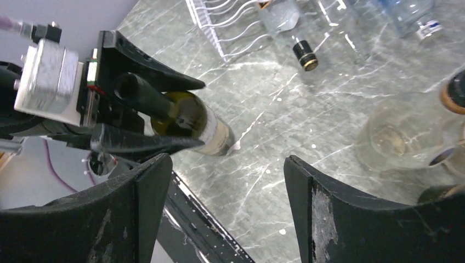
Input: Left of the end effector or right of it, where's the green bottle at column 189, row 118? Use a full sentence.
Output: To center on the green bottle at column 189, row 118, the arm must translate left.
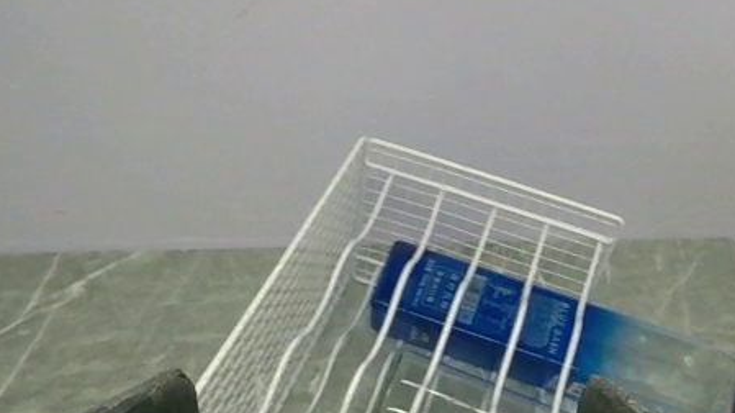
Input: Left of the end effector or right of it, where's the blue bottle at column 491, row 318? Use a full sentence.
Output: To center on the blue bottle at column 491, row 318, the arm must translate right.
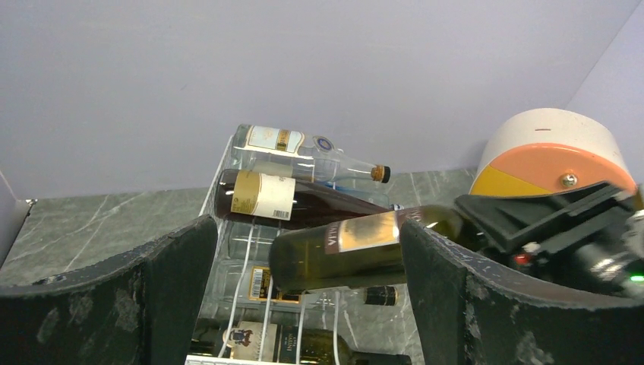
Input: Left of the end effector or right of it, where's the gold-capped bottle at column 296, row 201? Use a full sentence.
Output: To center on the gold-capped bottle at column 296, row 201, the arm must translate left.
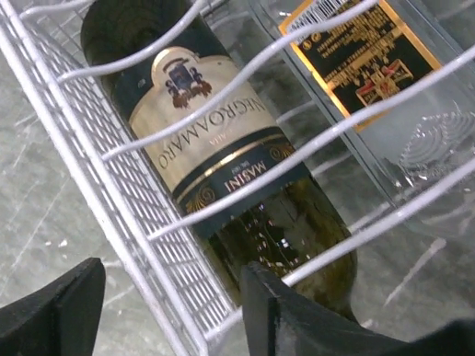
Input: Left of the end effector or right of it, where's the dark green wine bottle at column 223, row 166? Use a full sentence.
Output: To center on the dark green wine bottle at column 223, row 166, the arm must translate right.
